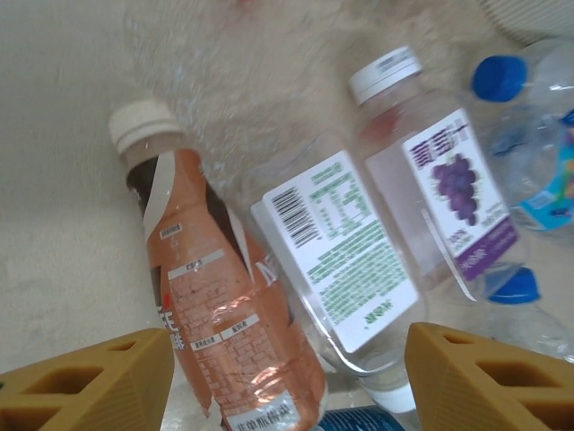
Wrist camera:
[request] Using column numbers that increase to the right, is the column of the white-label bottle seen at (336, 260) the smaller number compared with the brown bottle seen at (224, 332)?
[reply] No
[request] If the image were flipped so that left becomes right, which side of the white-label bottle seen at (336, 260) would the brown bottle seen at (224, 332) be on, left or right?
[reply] Right
